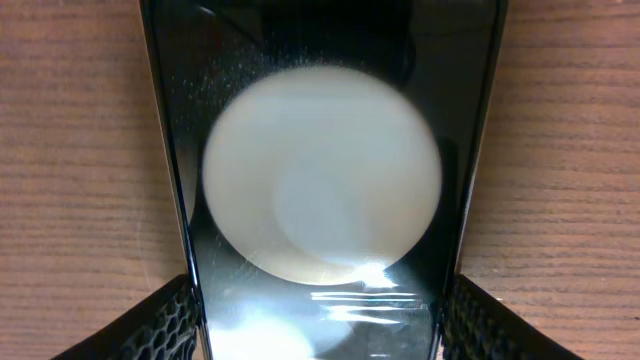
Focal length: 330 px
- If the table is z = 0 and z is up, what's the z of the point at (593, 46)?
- 0.0 inches
